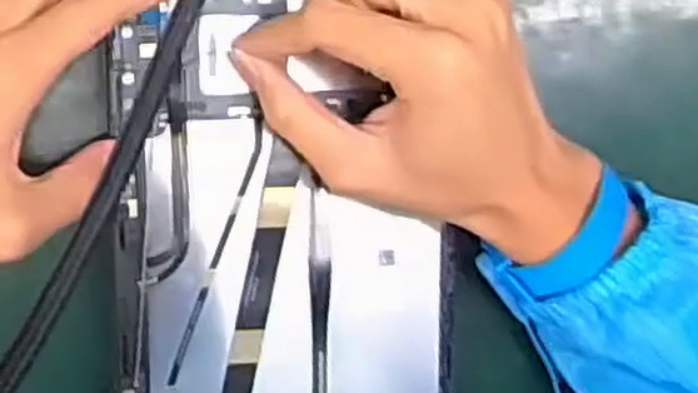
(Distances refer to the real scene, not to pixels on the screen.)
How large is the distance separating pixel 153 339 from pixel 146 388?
0.071 feet

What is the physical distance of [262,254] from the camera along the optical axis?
413 mm

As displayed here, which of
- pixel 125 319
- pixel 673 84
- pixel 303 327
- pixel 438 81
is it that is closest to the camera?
pixel 438 81

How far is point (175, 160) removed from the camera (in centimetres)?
39.6

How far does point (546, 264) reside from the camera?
412mm

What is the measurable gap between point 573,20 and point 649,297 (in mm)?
137

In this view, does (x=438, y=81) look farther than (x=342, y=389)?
No

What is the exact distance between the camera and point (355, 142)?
37.7cm

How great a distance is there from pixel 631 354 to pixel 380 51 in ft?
0.542

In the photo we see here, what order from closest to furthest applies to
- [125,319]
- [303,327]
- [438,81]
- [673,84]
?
[438,81]
[125,319]
[673,84]
[303,327]

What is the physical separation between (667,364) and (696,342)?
0.014 meters

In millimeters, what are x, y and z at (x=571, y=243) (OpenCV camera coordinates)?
(90, 19, 407)

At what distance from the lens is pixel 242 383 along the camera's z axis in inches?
16.56

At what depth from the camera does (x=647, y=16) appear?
1.537 feet

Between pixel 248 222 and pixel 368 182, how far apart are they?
5.9 centimetres

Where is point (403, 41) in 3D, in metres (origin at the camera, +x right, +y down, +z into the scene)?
(0.019, -0.057, 0.350)

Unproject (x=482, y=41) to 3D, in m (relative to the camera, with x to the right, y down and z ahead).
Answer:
(0.049, -0.058, 0.359)

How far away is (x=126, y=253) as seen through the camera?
0.392 metres

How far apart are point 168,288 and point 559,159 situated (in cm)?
17.2

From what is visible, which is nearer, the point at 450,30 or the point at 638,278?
the point at 450,30

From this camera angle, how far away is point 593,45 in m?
0.465

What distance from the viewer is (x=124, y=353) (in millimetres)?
399
